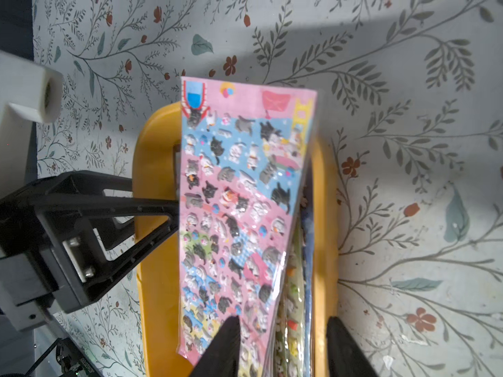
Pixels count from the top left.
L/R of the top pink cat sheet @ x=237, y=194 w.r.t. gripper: left
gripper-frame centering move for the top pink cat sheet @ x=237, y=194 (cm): 2.9 left, 2.9 up
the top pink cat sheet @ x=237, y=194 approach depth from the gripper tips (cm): 6.2
